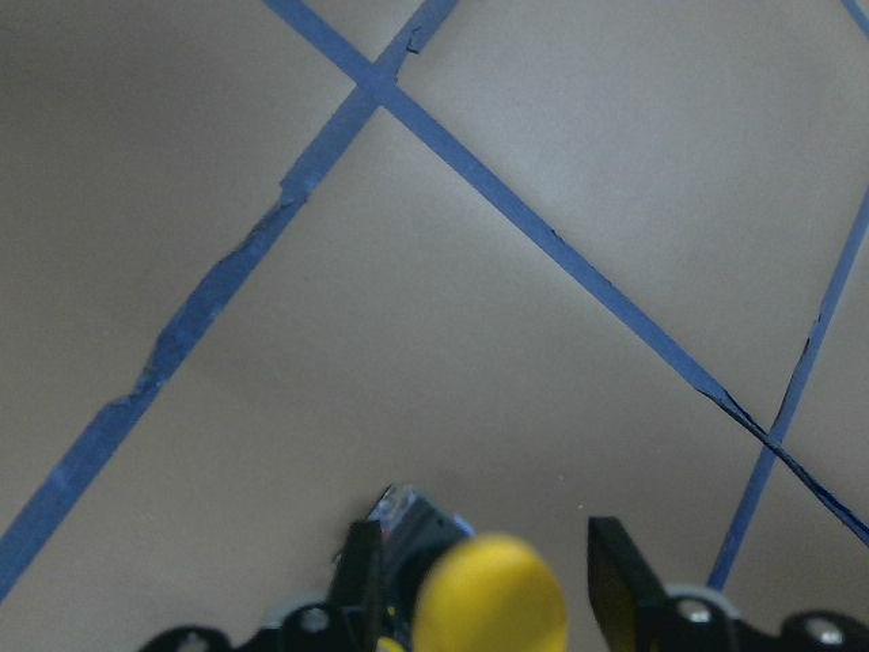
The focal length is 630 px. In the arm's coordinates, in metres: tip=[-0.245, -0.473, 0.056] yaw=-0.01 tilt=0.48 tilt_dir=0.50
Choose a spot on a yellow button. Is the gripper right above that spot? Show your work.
Yellow button: pixel (490, 596)
Going straight down, the gripper lands at: (483, 553)
Gap right in the picture ~ -0.003 m
Gap up in the picture ~ -0.008 m
Picture right, in the arm's axes = (cos(yaw), sin(yaw)) = (cos(-0.01), sin(-0.01)) = (1.000, -0.010)
Picture up, in the arm's axes = (-sin(yaw), cos(yaw)) = (0.010, 1.000)
Move = gap right * picture right + gap up * picture up = -0.003 * (1.000, -0.010) + (-0.008) * (0.010, 1.000) = (-0.003, -0.008) m
New position = tip + move = (-0.245, -0.473) + (-0.003, -0.008) = (-0.248, -0.481) m
Length of the move = sqrt((-0.003)**2 + (-0.008)**2) = 0.009 m
Lined up (within 0.02 m)? 0.009 < 0.02, so yes
